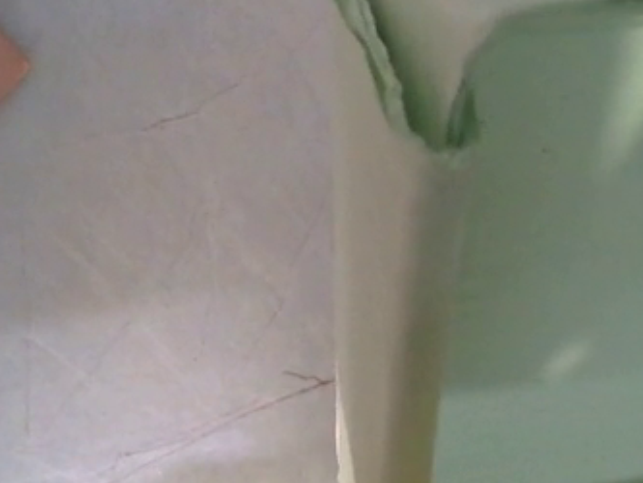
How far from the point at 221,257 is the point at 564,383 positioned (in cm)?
7.0

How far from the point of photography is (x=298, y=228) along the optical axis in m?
0.132

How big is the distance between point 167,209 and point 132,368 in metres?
0.028

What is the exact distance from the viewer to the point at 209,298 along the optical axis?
13.1cm

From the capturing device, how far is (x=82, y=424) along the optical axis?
0.430ft

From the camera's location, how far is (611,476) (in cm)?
15.5

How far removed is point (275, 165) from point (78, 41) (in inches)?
1.40

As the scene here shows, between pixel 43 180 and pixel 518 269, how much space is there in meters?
0.080

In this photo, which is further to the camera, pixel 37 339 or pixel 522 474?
pixel 522 474

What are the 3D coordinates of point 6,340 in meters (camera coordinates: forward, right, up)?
(0.125, -0.051, -0.016)

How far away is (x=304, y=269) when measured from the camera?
134 millimetres

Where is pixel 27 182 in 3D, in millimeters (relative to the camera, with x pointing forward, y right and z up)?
(121, -46, 9)

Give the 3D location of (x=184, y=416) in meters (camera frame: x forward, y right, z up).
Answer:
(0.135, -0.024, -0.031)

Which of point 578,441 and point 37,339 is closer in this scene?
point 37,339

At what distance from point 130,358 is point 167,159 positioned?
0.113ft

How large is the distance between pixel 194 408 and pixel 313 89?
0.059 metres

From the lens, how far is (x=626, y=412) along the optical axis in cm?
15.0

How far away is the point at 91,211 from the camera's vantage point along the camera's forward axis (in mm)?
124

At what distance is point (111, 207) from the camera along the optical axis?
0.408ft

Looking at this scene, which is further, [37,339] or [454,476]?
[454,476]

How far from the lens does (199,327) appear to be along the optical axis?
13.2 cm
